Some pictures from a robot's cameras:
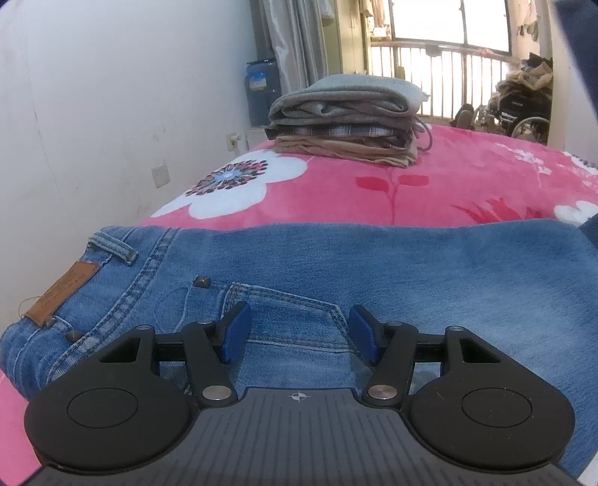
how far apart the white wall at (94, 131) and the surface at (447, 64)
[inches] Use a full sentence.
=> The surface at (447, 64) lies at a distance from the white wall at (94, 131) of about 129.9 in.
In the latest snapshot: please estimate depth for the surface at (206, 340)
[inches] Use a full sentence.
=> In camera coordinates, the surface at (206, 340) has a depth of 3.4 in.
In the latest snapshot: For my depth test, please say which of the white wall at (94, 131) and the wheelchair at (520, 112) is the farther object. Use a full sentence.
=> Measured from the camera, the farther of the white wall at (94, 131) and the wheelchair at (520, 112) is the wheelchair.
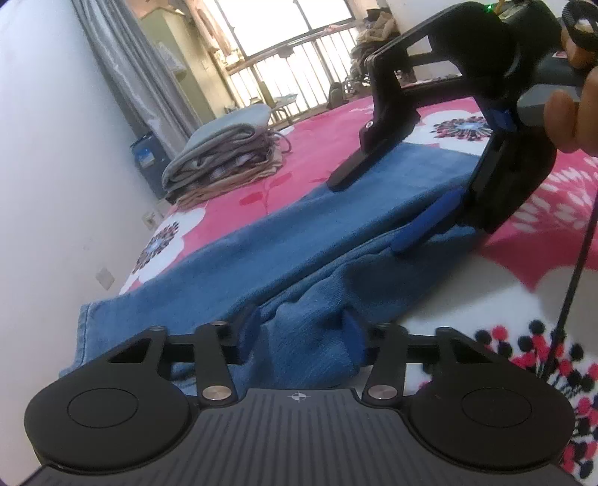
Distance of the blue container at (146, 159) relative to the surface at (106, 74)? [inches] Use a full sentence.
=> The straight-line distance between the surface at (106, 74) and the blue container at (146, 159) is 28.3 in.
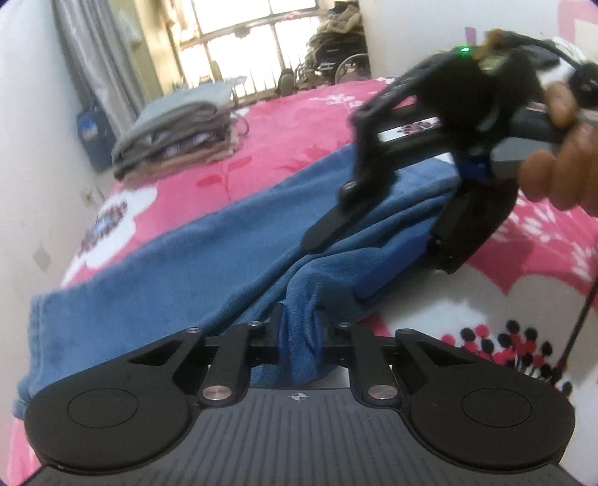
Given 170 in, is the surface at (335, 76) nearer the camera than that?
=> yes
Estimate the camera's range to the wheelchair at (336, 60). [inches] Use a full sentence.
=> The range from the camera to the wheelchair at (336, 60) is 73.1 in.
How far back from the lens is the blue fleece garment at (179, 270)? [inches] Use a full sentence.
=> The blue fleece garment at (179, 270) has a depth from the camera of 8.6 in.
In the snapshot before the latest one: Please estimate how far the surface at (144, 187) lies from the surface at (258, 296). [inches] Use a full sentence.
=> The distance of the surface at (144, 187) from the surface at (258, 296) is about 64.1 in.
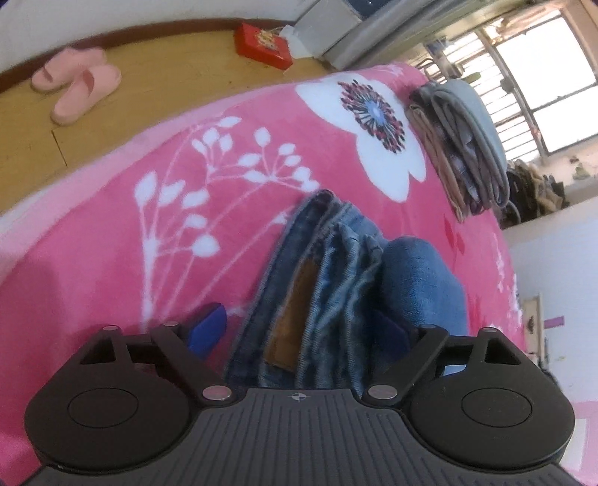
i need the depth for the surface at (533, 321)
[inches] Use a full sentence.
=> The distance from the camera to the surface at (533, 321) is 48.8 in.
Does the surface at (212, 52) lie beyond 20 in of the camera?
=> yes
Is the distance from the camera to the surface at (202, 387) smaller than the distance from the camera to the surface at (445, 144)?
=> yes
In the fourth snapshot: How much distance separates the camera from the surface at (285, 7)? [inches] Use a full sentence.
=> The surface at (285, 7) lies at roughly 38.4 in from the camera.
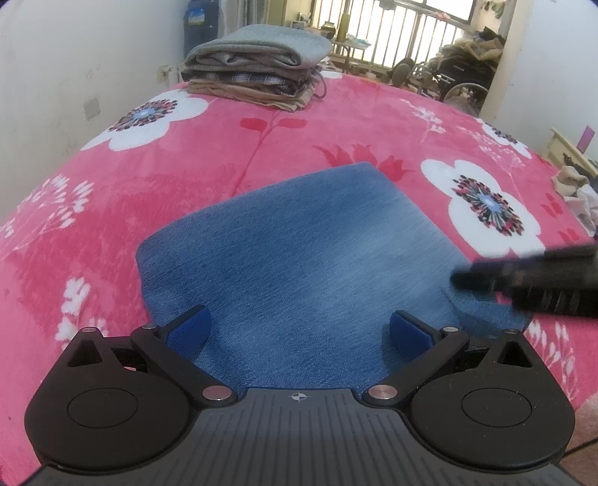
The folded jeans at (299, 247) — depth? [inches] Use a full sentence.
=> The z-distance from the camera to the folded jeans at (299, 247) is 7.3 in.
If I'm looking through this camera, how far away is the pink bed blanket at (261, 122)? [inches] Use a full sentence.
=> Relative to the camera, the pink bed blanket at (261, 122) sits at a depth of 15.7 in.
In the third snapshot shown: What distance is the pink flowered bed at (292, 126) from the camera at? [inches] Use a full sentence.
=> The z-distance from the camera to the pink flowered bed at (292, 126) is 20.4 in.
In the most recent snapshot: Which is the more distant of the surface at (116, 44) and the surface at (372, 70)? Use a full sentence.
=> Of the surface at (116, 44) and the surface at (372, 70), the more remote from the camera is the surface at (372, 70).
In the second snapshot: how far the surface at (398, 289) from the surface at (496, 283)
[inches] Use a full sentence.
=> distance from the surface at (398, 289) to the surface at (496, 283) is roughly 2.7 in
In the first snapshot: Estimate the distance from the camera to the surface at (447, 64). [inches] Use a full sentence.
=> The depth of the surface at (447, 64) is 91.9 in.
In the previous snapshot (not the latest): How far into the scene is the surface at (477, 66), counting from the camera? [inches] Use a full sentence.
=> The range from the camera to the surface at (477, 66) is 85.4 in.
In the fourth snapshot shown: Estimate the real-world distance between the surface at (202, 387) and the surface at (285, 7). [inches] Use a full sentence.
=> Going straight from the surface at (202, 387) to the surface at (285, 7) covers 58.6 in.
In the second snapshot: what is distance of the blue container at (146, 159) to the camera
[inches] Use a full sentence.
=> From the lens, the blue container at (146, 159) is about 55.2 in away.
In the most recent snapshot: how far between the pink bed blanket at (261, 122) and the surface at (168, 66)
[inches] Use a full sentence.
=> Measured in 3D, the distance from the pink bed blanket at (261, 122) to the surface at (168, 66) is 52.1 in.
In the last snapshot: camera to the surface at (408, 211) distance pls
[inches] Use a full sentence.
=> The camera is separated from the surface at (408, 211) by 9.5 in.
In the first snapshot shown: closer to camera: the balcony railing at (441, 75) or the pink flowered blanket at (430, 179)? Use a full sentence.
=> Comparing how far the balcony railing at (441, 75) and the pink flowered blanket at (430, 179) are from the camera, the nearer is the pink flowered blanket.
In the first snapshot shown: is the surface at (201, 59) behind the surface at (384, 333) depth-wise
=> yes
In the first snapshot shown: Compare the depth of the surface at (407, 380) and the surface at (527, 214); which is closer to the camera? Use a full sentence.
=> Between the surface at (407, 380) and the surface at (527, 214), the lens is nearest to the surface at (407, 380).
